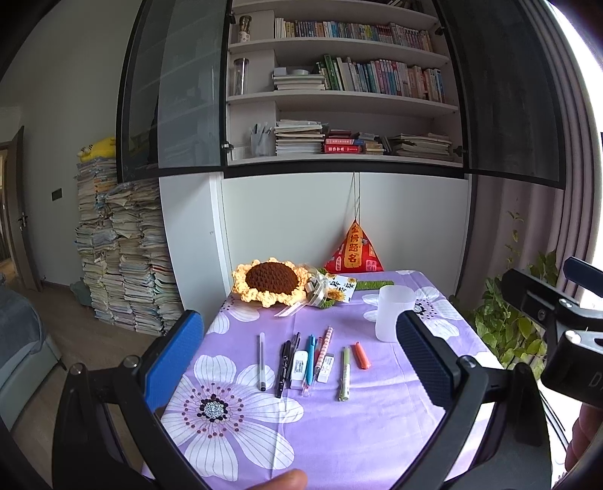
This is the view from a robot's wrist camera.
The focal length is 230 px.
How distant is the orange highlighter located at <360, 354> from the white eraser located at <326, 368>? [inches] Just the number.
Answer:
2.7
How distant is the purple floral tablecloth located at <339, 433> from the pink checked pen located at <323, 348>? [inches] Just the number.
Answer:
6.9
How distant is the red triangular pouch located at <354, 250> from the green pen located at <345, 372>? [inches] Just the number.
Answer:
19.0
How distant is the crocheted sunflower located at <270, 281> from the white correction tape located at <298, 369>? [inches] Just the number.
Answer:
9.6
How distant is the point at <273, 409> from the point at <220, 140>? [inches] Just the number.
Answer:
33.7
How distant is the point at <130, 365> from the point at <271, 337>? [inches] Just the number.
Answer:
16.0
